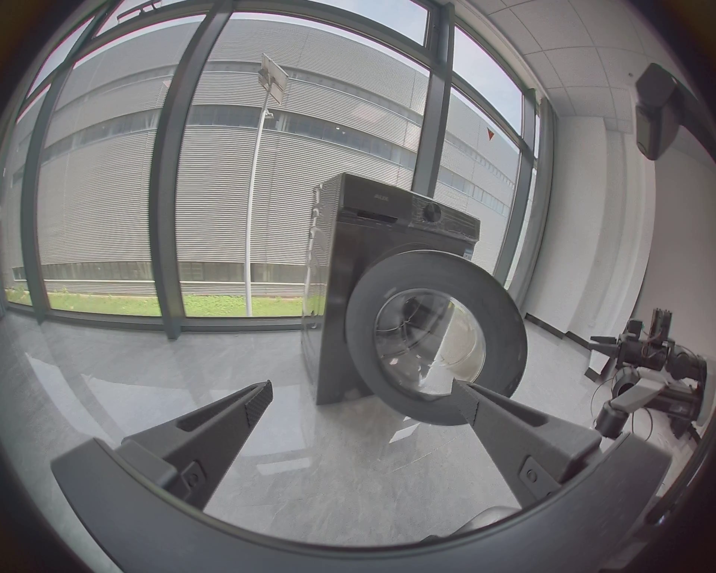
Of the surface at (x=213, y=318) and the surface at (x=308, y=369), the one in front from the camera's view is the surface at (x=308, y=369).
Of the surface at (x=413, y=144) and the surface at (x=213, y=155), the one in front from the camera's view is the surface at (x=213, y=155).
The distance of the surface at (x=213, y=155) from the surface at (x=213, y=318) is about 93.3 centimeters.
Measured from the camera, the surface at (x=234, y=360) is 84.7 centimeters away.
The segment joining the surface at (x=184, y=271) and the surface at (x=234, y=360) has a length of 59.0 centimeters.
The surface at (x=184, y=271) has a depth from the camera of 87.5 centimeters.
